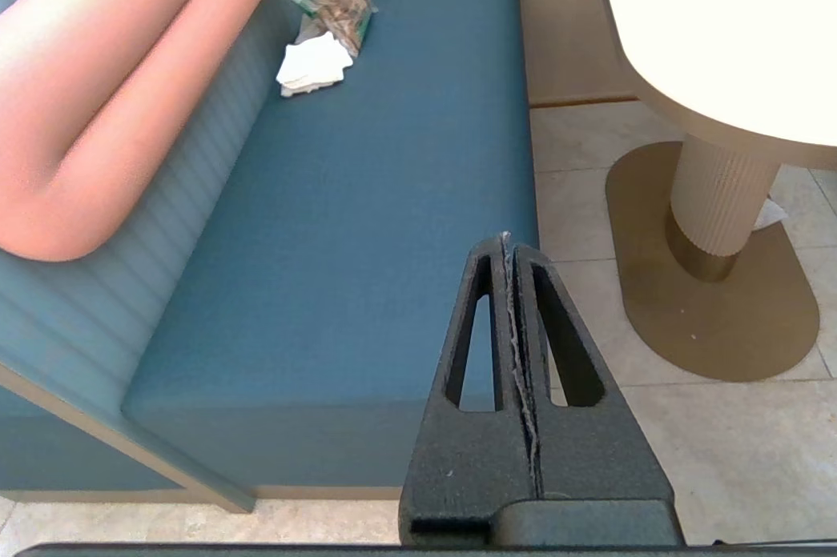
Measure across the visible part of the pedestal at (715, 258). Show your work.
True size ≈ 39.0 cm
Edges: (621, 285), (788, 239)
Size in pixels = √((788 - 621)² + (285 - 239)²) = 173 px
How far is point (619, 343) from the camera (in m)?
1.04
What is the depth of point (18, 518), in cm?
98.5
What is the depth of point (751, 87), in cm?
38.0
